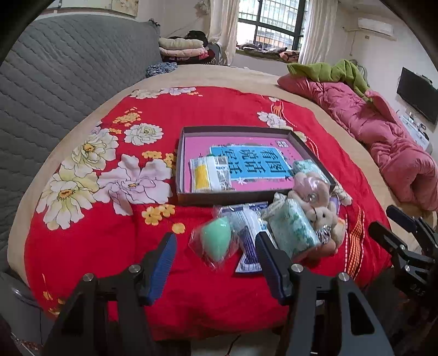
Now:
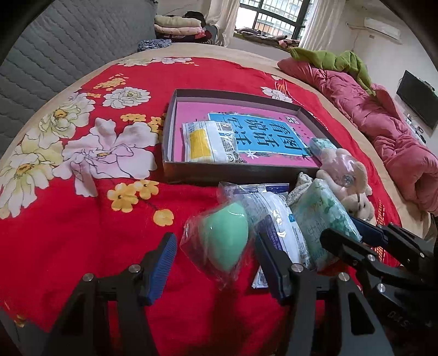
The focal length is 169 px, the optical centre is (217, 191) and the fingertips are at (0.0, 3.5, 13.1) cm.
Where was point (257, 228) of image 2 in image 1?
[239, 234]
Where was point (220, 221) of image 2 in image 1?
[211, 229]
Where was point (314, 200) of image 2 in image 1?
[284, 215]
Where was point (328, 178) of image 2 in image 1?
[296, 197]
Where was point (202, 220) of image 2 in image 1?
[201, 228]
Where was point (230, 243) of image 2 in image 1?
[218, 242]
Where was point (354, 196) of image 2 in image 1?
[313, 210]
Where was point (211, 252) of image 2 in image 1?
[206, 248]
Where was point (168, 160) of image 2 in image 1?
[180, 190]
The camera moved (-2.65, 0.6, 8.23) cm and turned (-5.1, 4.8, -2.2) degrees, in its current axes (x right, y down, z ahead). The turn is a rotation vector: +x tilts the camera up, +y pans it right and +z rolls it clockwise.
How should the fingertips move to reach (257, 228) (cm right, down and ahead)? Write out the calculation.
In image 1: (239, 234)
Lens distortion: small
Without the rotation = (239, 234) rotated by (5.1, -4.8, 2.2) degrees = (223, 219)
Parallax in x = 223 − 257 = -34 px
Pixels from centre = 223 − 217 = 6 px
Depth = (focal length × move right − pixels from centre × move ahead) / parallax = (169 × (-2.65) − 6 × 8.23) / (-34) = (-447.85 − 49.38) / (-34) = -497.23 / (-34) = 14.6 cm
Right of the camera ≈ 3.6 cm
Down from the camera ≈ 3.3 cm
From the fingertips = (right, down, depth) − fingertips = (3.6, 3.3, 14.6) − (0.0, 3.5, 13.1) = (3.6, -0.2, 1.5) cm
Between the fingers? maybe
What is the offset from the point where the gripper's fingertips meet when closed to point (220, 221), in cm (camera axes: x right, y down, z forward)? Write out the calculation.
In image 1: (211, 229)
Lens distortion: small
Without the rotation = (211, 229) rotated by (5.1, -4.8, 2.2) degrees = (196, 213)
Parallax in x = 196 − 220 = -24 px
Pixels from centre = 196 − 217 = -21 px
Depth = (focal length × move right − pixels from centre × move ahead) / parallax = (169 × (-2.65) − (-21) × 8.23) / (-24) = (-447.85 − (-172.83)) / (-24) = -275.02 / (-24) = 11.5 cm
Right of the camera = (x − centre x) × depth / focal length = (220 − 217) × 11.5 / 169 = 0.2 cm
Down from the camera = (y − centre y) × depth / focal length = (221 − 191) × 11.5 / 169 = 2.0 cm
From the fingertips = (right, down, depth) − fingertips = (0.2, 2.0, 11.5) − (0.0, 3.5, 13.1) = (0.2, -1.5, -1.6) cm
Between the fingers? maybe
